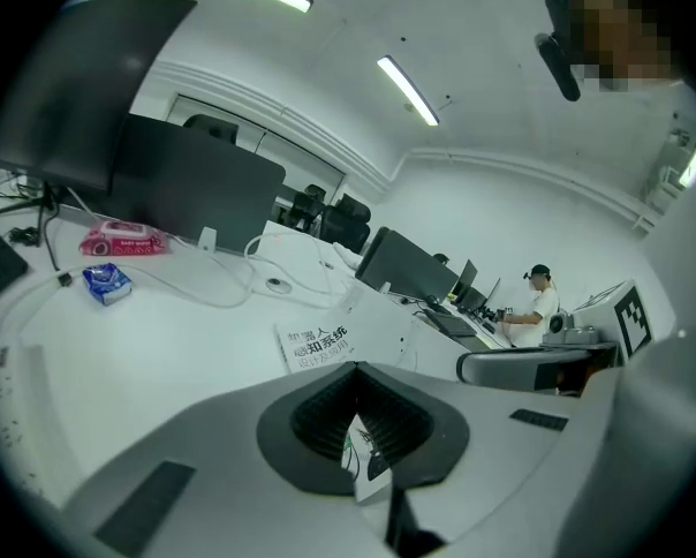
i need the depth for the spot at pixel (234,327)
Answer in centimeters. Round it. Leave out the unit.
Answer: 23
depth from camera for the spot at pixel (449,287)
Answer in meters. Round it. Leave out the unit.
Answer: 1.06
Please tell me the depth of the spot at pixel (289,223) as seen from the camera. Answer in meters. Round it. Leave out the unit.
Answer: 2.64
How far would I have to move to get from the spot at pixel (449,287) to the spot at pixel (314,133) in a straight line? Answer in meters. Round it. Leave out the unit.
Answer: 3.07
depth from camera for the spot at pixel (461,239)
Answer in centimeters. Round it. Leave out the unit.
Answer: 229
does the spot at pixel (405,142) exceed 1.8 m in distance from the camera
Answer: Yes.
